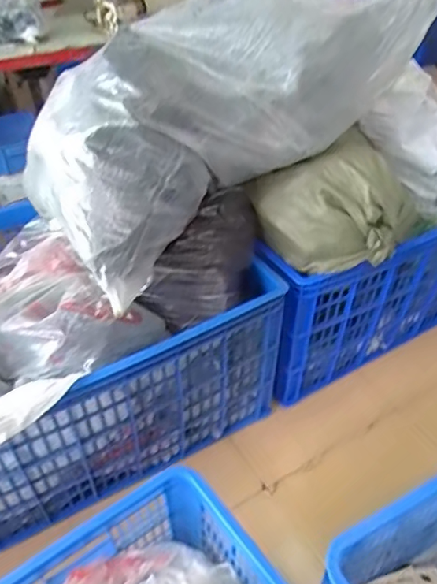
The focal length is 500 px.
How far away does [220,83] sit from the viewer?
100.6 centimetres

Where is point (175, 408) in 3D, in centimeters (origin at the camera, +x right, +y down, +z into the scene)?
(-10.8, 29.5, 127.2)

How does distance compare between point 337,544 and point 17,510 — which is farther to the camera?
point 17,510

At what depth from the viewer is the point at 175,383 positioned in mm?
1209

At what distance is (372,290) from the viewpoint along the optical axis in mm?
1401

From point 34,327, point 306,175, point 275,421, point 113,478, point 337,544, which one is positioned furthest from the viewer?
point 275,421

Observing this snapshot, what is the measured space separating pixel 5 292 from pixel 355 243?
85.8cm

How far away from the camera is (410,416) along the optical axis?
5.055 feet

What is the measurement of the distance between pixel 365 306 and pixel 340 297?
0.403ft

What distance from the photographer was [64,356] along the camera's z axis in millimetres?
1040

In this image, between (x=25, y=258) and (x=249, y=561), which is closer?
(x=249, y=561)

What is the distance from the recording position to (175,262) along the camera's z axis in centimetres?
114.6

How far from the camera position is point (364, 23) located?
0.978 meters

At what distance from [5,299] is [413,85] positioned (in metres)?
1.173

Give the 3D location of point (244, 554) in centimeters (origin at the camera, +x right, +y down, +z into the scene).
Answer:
(4.0, 40.2, 77.4)

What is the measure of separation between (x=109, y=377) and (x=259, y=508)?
619 millimetres

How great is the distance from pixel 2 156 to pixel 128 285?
1.349 metres

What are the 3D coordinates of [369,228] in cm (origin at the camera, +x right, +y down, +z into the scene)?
(34.9, -14.8, 117.1)

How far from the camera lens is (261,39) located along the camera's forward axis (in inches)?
37.92

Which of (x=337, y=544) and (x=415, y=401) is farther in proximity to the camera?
(x=415, y=401)

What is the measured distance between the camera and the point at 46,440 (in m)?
1.078

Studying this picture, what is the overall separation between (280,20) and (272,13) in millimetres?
22

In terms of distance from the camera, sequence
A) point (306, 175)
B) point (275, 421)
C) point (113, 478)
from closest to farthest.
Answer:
point (306, 175), point (113, 478), point (275, 421)
